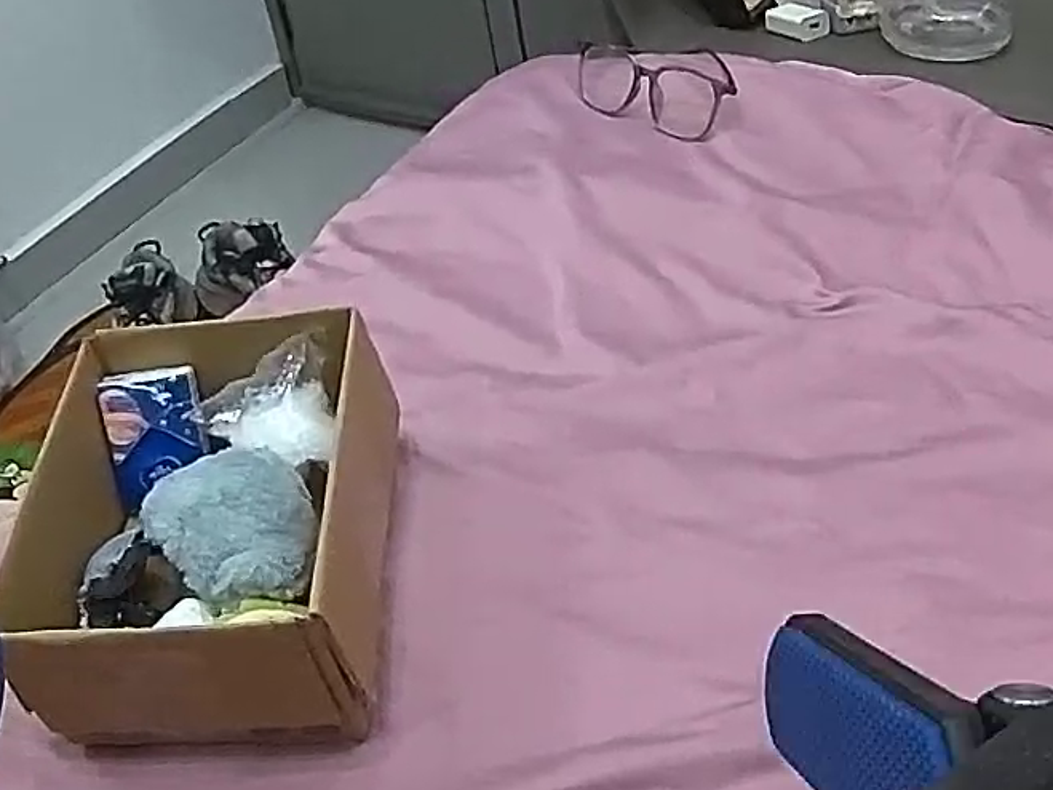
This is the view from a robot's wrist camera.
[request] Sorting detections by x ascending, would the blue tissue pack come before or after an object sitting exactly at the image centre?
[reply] Before
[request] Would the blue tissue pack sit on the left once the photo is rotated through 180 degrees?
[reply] No
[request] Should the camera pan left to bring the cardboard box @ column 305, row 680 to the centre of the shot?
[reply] Yes
